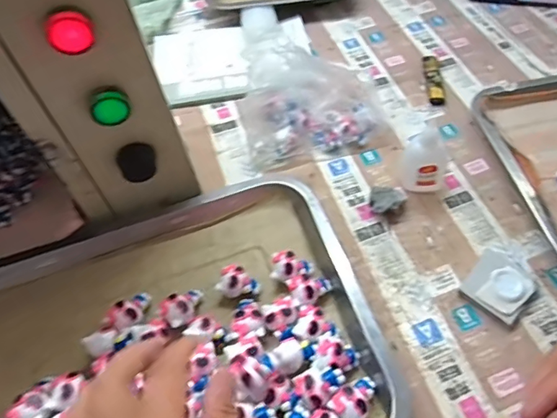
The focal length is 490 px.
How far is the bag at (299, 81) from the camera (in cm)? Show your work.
Endpoints: (268, 6), (268, 171)
True size ≈ 17.3 cm
Size in pixels = 171 - 6 = 165 px
Depth = focal length × true size / size in pixels = 490 × 17.3 / 165 = 51.4 cm
